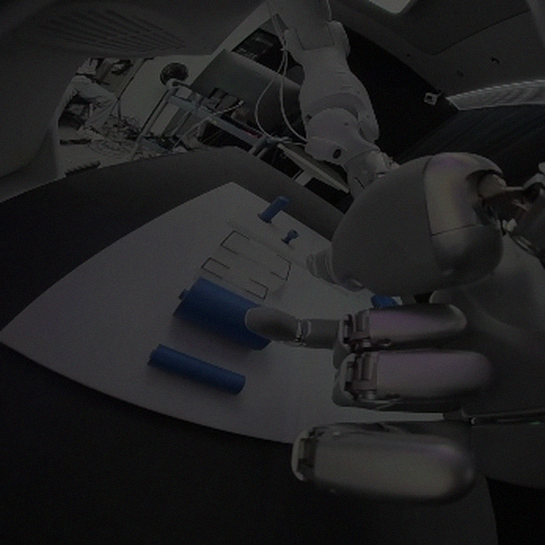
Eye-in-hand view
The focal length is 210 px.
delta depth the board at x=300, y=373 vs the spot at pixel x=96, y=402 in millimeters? 73 millimeters.
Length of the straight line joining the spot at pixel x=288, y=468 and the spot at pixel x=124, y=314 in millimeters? 141 millimeters.
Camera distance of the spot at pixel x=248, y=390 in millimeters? 135 millimeters.
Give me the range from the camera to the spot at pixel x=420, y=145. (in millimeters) 2120 millimeters.
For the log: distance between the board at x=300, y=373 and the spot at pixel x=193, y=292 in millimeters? 98 millimeters.
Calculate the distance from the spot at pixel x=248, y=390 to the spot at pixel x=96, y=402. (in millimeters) 83 millimeters.
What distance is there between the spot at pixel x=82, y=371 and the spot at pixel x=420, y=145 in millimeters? 3007 millimeters.
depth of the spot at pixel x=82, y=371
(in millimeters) 98 millimeters.
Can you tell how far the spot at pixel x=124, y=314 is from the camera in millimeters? 136 millimeters.
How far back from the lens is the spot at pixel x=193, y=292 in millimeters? 140 millimeters.
